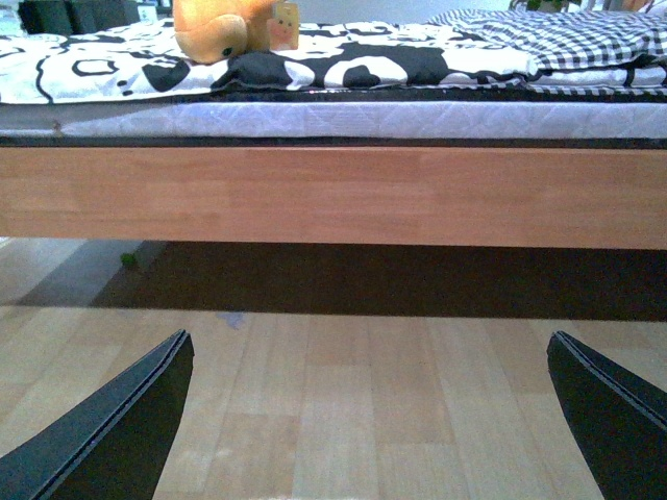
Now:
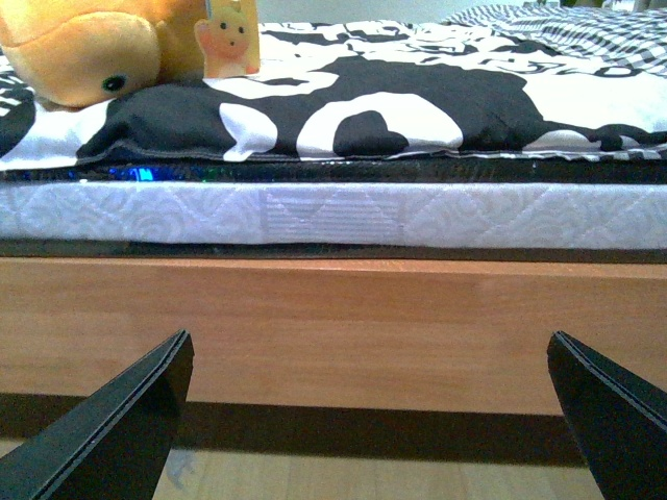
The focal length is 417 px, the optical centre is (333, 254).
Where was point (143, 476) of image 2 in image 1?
on the gripper
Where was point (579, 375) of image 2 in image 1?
on the gripper
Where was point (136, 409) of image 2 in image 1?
on the gripper
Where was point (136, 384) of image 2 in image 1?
on the gripper
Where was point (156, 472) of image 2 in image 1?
on the gripper
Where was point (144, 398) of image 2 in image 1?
on the gripper
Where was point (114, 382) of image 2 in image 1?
on the gripper
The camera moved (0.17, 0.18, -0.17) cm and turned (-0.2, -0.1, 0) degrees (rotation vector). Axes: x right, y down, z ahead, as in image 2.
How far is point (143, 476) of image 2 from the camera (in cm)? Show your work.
Match in image 1: it moves with the camera, so can't triangulate
Depth ≈ 7.9 cm
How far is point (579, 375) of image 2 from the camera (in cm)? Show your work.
Match in image 1: it moves with the camera, so can't triangulate
Depth ≈ 8.7 cm
